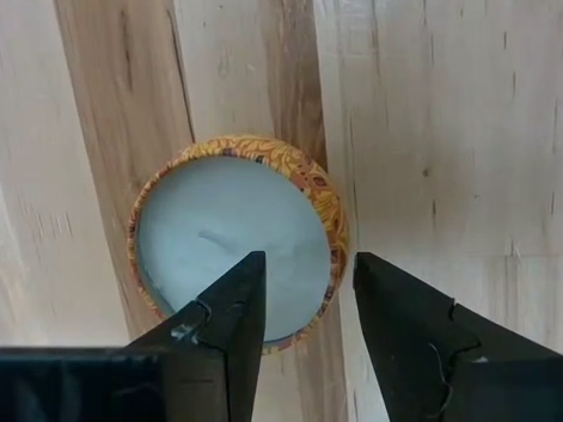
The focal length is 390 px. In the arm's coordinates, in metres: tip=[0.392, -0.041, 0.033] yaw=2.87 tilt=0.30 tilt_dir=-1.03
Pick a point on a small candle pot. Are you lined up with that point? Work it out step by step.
Small candle pot: at (239, 236)
Going straight down, the gripper lands at: (312, 277)
Gap right in the image ≈ -0.018 m
Gap up in the image ≈ 0.013 m
Image right, in the arm's axes = (cos(yaw), sin(yaw)) = (cos(2.87), sin(2.87)) = (-0.963, 0.268)
Image up, in the arm's axes = (-sin(yaw), cos(yaw)) = (-0.268, -0.963)
Move = gap right × image right + gap up × image up = -0.018 × (-0.963, 0.268) + 0.013 × (-0.268, -0.963) = (0.014, -0.017) m
Target = tip + move = (0.392, -0.041) + (0.014, -0.017) = (0.406, -0.058) m
Distance to move = √(0.014² + (-0.017)²) = 0.022 m
Lined up (within 0.02 m)? 0.022 ≥ 0.02, so no
